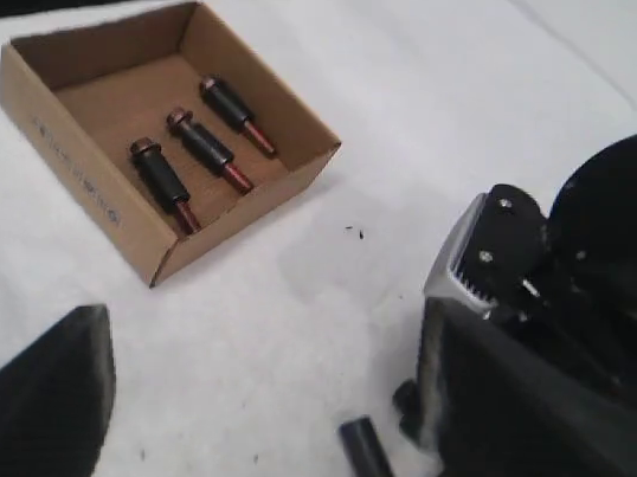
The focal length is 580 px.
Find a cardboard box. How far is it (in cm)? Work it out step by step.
Location: (88, 90)
Endpoints: (88, 27), (251, 222)
Span in the image = √((251 − 88)² + (222 − 27)²) = 254 px
Real span ≈ 15.4 cm
Distance = focal length × real span ÷ span in the image = 580 × 15.4 ÷ 254 = 35.2 cm
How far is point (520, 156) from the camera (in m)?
0.529
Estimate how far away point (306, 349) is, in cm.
32.9
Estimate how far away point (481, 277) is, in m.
0.252
